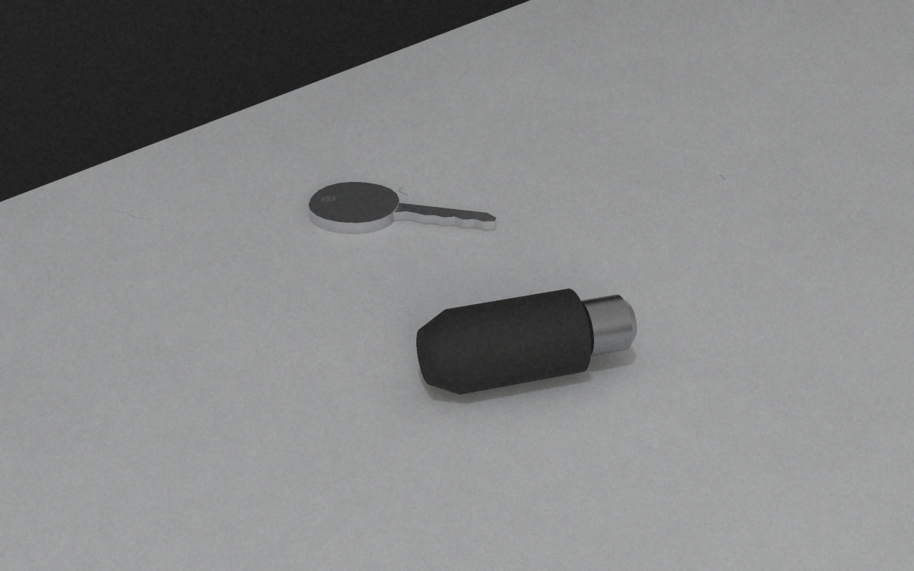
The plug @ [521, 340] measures 2.0cm across.
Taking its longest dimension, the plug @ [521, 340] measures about 5.3cm.
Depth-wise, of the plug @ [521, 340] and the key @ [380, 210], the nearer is the plug.
